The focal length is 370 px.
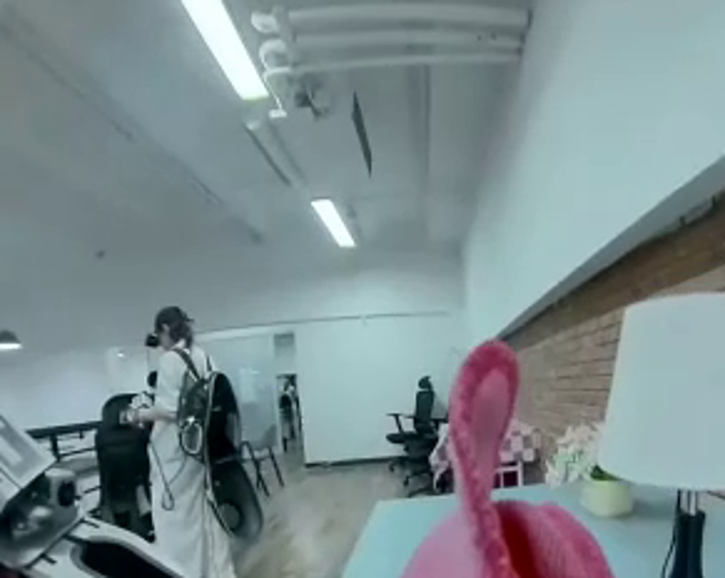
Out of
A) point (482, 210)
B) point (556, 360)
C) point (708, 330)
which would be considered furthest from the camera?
point (482, 210)

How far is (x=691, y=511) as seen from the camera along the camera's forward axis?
0.757 feet

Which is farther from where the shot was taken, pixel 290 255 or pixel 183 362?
pixel 290 255

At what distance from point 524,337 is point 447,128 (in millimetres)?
1751

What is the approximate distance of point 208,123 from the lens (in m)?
3.24

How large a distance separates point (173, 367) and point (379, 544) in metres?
1.58

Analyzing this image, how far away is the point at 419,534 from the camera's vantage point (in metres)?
0.63

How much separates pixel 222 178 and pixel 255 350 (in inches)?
82.76

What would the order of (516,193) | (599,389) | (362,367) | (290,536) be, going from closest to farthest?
(599,389), (516,193), (290,536), (362,367)

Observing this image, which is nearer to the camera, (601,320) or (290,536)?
(601,320)

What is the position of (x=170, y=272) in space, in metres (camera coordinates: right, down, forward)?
(-2.582, -0.316, 5.391)

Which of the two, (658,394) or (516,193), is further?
(516,193)

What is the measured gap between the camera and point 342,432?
454.4cm

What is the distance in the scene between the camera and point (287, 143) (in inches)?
111.16

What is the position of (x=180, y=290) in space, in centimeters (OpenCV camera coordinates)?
(-243.4, -7.8, 534.8)

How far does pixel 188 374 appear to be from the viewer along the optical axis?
1.87 m

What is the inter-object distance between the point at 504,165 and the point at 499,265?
608 millimetres

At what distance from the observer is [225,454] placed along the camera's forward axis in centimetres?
188.8

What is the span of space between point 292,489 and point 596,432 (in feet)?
12.95

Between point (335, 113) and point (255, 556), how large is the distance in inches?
113.61

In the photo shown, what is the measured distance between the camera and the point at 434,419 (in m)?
3.84

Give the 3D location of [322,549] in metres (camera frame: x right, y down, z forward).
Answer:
(-0.382, 1.657, 2.178)

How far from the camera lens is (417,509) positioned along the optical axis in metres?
0.79
